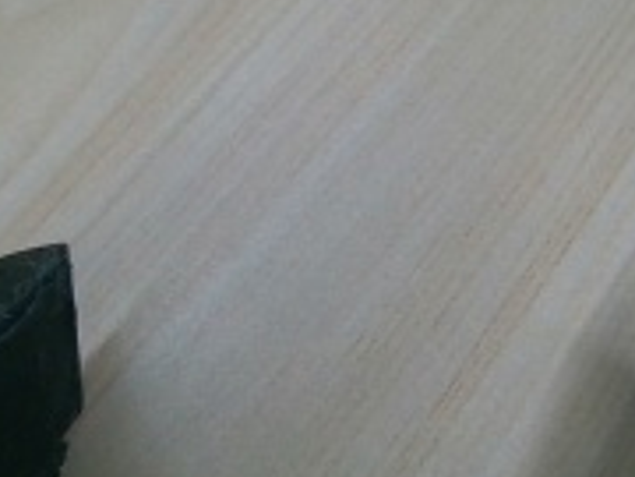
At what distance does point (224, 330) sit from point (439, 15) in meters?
0.07

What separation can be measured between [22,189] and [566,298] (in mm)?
83

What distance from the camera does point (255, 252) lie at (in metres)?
0.11

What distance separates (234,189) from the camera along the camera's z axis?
119 millimetres

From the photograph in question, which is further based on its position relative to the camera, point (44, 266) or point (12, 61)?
point (12, 61)

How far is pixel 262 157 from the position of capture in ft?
0.40

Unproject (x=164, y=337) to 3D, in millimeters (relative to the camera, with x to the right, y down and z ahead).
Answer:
(-22, 14, 107)

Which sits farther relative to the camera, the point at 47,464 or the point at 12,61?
the point at 12,61

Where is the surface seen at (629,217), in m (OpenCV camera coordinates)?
(0.047, -0.003, 0.116)

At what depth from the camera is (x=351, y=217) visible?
0.381 ft

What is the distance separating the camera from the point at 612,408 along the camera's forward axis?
10.3 cm

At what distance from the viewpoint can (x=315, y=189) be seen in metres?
0.12

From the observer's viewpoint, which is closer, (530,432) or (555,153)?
(530,432)

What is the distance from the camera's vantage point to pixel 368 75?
129 millimetres

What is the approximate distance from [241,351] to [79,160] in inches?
1.63

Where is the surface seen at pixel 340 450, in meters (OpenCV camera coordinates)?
(0.003, 0.028, 0.100)

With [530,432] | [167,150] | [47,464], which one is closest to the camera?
[47,464]

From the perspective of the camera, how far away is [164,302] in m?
0.11

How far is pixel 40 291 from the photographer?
79 millimetres

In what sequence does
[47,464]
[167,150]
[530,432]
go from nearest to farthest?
[47,464] → [530,432] → [167,150]

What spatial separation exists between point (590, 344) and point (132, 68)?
0.09m

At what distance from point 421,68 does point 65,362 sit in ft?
0.25

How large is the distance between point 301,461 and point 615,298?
51mm
